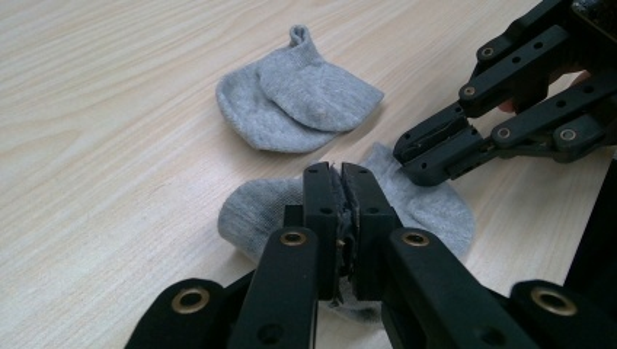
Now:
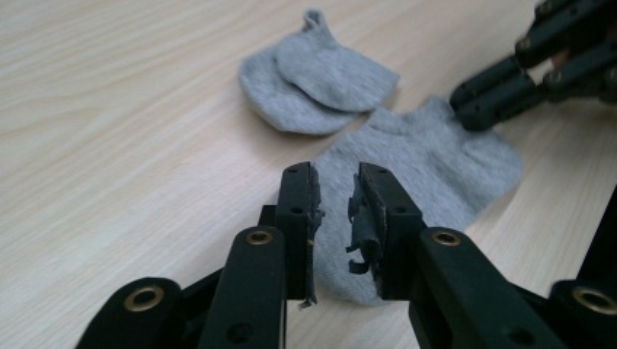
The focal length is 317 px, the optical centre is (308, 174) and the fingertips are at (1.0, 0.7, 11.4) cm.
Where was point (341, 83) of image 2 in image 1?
[320, 103]
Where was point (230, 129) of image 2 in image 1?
[212, 148]
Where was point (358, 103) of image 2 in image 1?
[337, 123]
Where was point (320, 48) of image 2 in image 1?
[304, 65]
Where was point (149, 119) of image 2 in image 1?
[130, 141]
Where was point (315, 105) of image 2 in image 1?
[294, 123]
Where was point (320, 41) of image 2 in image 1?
[304, 58]
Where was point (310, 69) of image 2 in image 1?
[290, 87]
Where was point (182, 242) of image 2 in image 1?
[164, 265]
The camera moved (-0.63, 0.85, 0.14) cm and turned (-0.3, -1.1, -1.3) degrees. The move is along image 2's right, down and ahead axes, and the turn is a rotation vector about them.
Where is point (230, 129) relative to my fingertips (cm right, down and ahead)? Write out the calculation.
In image 1: (212, 148)
Lens distortion: small
With the camera's turn undone = (212, 148) rotated by (0.3, 1.1, 1.3) degrees = (219, 144)
Disparity in y = 144 - 129 = 15 px
Pixels from centre = 144 - 174 = -30 px
Depth = (focal length * move down - pixels from centre * move ahead) / disparity = (317 * 0.85 - (-30) * 0.14) / 15 = (269.45 - (-4.2)) / 15 = 273.65 / 15 = 18.2 cm
Right of the camera = (x - centre x) * depth / focal length = (230 - 308) * 18.2 / 317 = -4.5 cm
Down from the camera = (y - centre y) * depth / focal length = (129 - 174) * 18.2 / 317 = -2.6 cm
From the fingertips = (right, down, depth) - fingertips = (-4.5, -2.6, 18.2) - (1.0, 0.7, 11.4) = (-5.5, -3.3, 6.8) cm
Would closing now pinch that exact spot? no
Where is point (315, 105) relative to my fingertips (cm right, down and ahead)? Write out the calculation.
In image 1: (294, 123)
Lens distortion: small
With the camera's turn undone = (294, 123) rotated by (0.3, 1.1, 1.3) degrees = (301, 121)
Disparity in y = 121 - 105 = 16 px
Pixels from centre = 121 - 174 = -53 px
Depth = (focal length * move down - pixels from centre * move ahead) / disparity = (317 * 0.85 - (-53) * 0.14) / 16 = (269.45 - (-7.42)) / 16 = 276.87 / 16 = 17.3 cm
Right of the camera = (x - centre x) * depth / focal length = (315 - 308) * 17.3 / 317 = 0.4 cm
Down from the camera = (y - centre y) * depth / focal length = (105 - 174) * 17.3 / 317 = -3.8 cm
From the fingertips = (right, down, depth) - fingertips = (0.4, -3.8, 17.3) - (1.0, 0.7, 11.4) = (-0.6, -4.5, 5.9) cm
Would closing now pinch that exact spot? no
